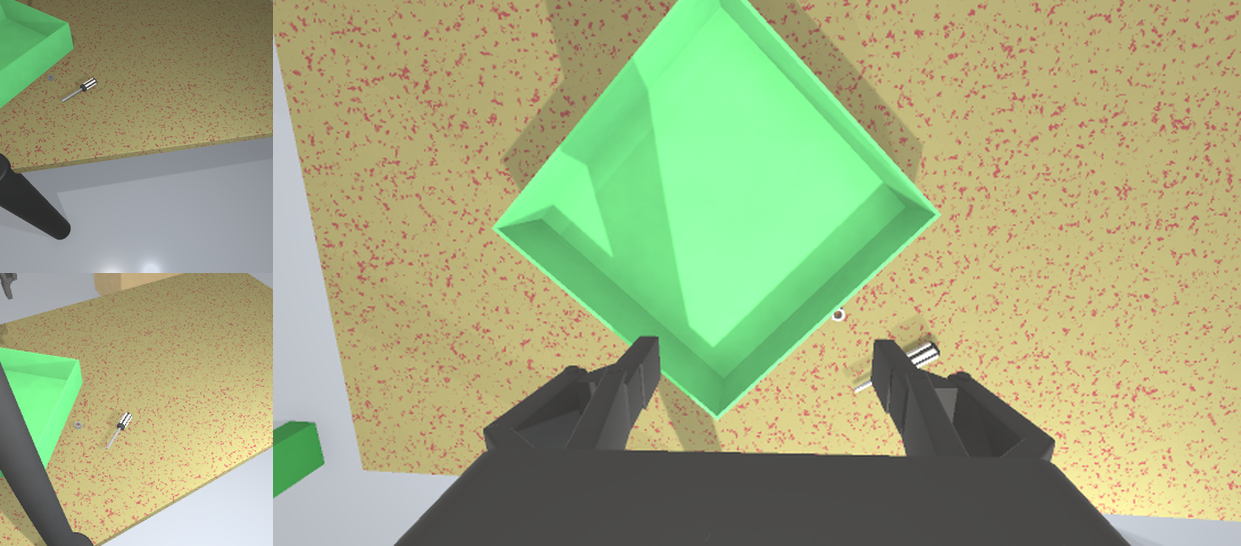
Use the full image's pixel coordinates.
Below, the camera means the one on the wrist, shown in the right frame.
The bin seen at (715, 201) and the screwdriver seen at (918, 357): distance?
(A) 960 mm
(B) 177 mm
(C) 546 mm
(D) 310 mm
D
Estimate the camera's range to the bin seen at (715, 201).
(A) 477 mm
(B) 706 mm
A
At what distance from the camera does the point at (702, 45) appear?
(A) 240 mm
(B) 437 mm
B
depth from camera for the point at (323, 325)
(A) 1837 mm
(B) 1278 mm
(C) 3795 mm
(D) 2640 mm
B
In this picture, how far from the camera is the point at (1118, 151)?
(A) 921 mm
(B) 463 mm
B
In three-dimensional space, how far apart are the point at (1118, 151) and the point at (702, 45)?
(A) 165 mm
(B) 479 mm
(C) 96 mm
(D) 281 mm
B
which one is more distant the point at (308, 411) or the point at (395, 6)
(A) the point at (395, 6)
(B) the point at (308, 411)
B
